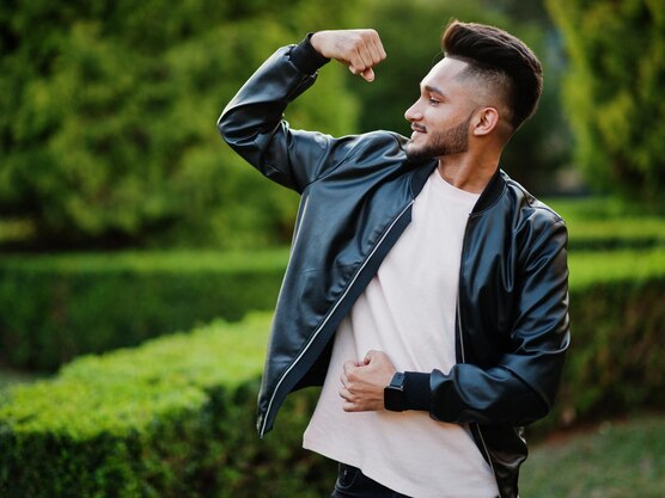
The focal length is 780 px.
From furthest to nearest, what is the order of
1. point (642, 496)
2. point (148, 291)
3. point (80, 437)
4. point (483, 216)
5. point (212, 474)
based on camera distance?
point (148, 291)
point (642, 496)
point (212, 474)
point (80, 437)
point (483, 216)

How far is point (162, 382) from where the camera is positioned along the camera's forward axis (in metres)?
4.26

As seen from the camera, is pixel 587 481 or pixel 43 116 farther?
pixel 43 116

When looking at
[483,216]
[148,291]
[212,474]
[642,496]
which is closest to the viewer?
[483,216]

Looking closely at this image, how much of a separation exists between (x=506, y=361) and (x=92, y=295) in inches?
293

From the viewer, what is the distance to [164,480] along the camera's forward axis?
12.0 ft

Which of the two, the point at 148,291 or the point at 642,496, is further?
the point at 148,291

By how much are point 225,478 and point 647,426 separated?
4.35 m

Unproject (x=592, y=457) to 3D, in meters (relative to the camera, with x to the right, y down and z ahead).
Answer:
(2.05, 1.65, 6.20)

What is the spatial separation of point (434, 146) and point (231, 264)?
6660 mm

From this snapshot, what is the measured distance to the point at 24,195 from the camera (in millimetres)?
10009

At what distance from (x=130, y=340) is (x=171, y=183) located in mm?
2299

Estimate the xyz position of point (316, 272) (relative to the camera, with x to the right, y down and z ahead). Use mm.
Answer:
(-53, 79, 2572)

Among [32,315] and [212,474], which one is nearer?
[212,474]

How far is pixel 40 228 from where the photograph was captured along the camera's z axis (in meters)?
11.0

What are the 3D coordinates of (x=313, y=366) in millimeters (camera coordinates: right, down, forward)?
(-65, 409, 2728)

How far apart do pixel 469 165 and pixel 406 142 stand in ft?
1.00

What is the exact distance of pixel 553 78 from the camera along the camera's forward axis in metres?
23.8

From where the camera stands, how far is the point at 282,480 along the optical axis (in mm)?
4530

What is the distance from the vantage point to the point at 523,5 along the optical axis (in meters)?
30.1

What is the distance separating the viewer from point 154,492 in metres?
3.58

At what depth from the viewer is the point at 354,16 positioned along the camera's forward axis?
485 inches

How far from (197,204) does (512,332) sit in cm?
826
